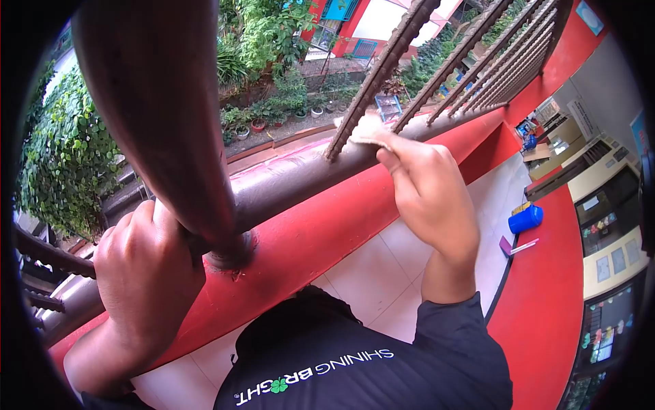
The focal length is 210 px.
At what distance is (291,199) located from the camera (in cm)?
18.2

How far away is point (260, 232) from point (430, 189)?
19.0 cm

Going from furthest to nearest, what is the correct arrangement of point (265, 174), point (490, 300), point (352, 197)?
point (490, 300) > point (352, 197) > point (265, 174)

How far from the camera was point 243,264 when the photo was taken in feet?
0.70

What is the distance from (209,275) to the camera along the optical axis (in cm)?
19.5

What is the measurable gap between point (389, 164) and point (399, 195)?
34 millimetres

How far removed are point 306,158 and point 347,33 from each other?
27.732 feet

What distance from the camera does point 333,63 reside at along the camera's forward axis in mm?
5917

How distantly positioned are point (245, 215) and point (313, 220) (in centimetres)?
11.9

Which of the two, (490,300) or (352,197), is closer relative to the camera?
(352,197)

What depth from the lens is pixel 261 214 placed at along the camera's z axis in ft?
0.55

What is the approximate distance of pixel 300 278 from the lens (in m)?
0.23

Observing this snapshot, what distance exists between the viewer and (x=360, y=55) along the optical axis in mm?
6808

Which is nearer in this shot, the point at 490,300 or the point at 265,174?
the point at 265,174

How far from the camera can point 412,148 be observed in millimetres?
164

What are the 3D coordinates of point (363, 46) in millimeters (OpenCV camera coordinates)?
(1183, -6466, 6852)

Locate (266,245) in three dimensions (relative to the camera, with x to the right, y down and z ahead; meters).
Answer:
(-0.080, 0.049, 0.234)

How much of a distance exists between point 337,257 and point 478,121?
2.766 feet

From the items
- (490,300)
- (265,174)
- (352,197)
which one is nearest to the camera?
(265,174)

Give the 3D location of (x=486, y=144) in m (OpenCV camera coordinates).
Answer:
(1.057, -0.411, 1.141)

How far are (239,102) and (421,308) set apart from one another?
5779 mm

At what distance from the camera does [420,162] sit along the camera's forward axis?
15.9 centimetres
